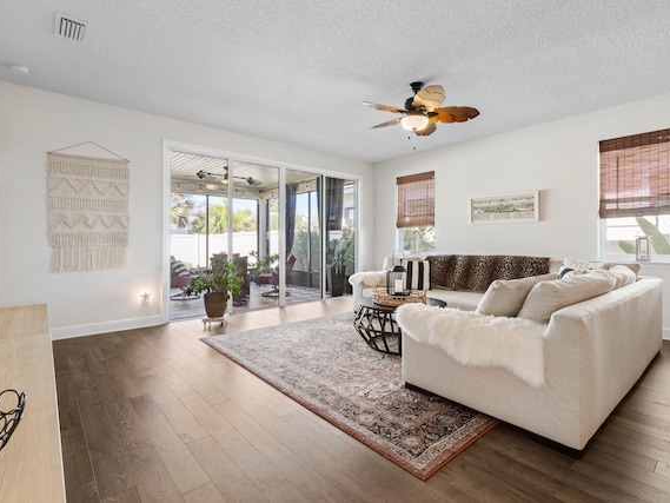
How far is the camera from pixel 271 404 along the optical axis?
2294 mm

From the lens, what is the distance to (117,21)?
252 cm

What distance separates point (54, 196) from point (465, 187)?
17.2 feet

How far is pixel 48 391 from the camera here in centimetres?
113

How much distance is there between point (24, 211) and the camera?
357 centimetres

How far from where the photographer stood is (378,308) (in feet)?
10.4

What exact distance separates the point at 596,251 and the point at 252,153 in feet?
15.4

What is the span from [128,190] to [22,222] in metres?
1.03

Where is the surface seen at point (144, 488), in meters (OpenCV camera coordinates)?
(-0.83, 1.03, 1.53)

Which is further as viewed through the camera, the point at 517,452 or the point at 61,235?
the point at 61,235

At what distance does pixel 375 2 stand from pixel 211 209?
344 centimetres

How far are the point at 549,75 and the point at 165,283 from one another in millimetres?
4747

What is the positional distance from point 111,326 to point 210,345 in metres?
1.42

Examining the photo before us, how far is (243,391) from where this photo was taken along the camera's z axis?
8.15 feet

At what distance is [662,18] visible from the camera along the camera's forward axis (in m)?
2.46

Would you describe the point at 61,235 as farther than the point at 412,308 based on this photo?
Yes

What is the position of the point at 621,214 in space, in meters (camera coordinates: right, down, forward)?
(3.26, -0.42, 3.99)

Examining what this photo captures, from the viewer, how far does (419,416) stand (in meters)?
2.09

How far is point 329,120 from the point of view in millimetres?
4488

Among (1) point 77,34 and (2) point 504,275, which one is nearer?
(1) point 77,34

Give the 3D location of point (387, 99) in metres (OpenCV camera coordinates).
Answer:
(0.58, -1.66, 3.82)

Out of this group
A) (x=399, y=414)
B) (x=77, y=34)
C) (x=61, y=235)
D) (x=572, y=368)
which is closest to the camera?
(x=572, y=368)

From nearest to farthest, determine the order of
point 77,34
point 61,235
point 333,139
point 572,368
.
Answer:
1. point 572,368
2. point 77,34
3. point 61,235
4. point 333,139
